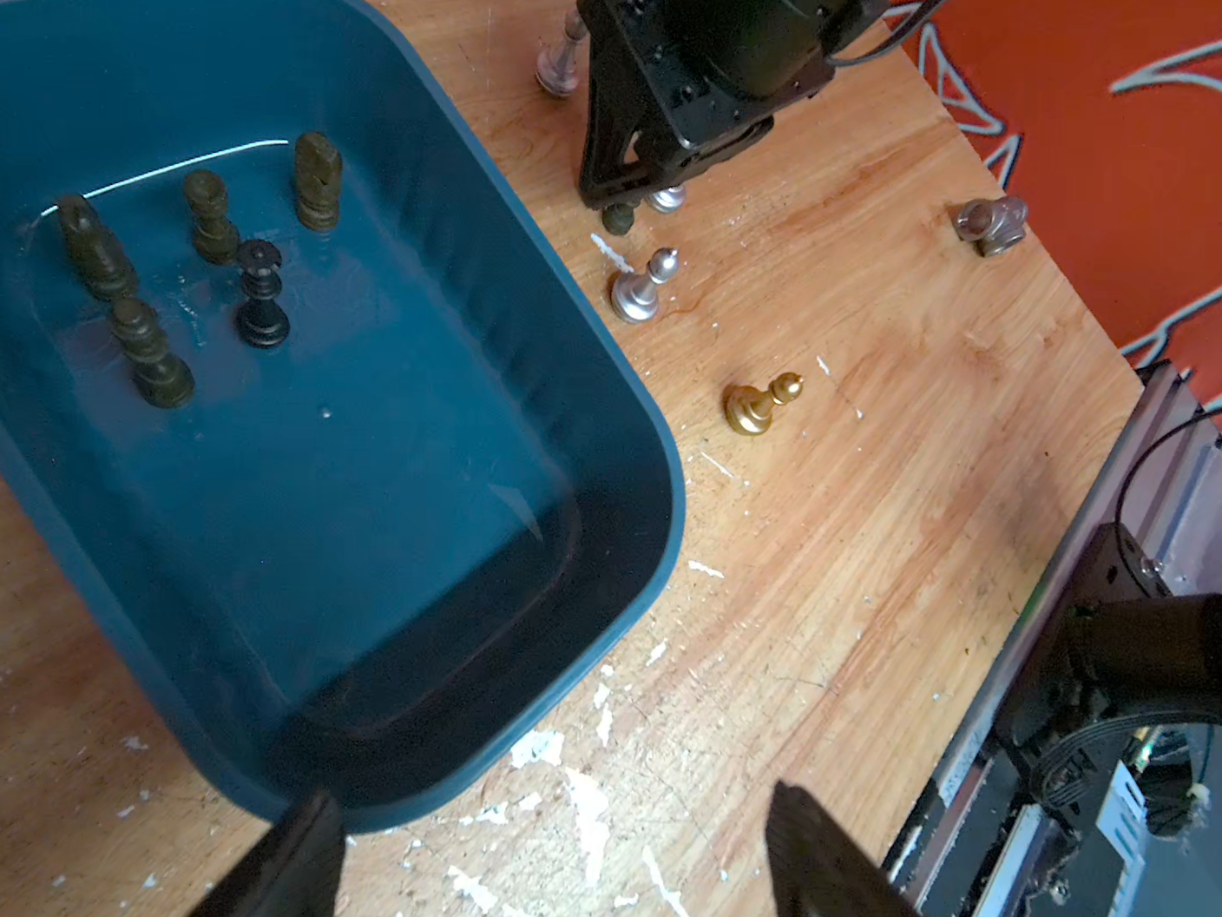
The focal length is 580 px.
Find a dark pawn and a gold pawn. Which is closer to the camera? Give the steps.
Dark pawn: pixel (165, 383), depth: about 19.8 cm
Gold pawn: pixel (749, 405), depth: about 29.3 cm
Compare the depths: 19.8 < 29.3
Closer: dark pawn
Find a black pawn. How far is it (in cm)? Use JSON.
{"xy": [263, 325], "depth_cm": 21.6}
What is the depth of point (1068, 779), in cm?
30.8
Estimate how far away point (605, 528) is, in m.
0.227
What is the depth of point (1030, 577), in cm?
35.8
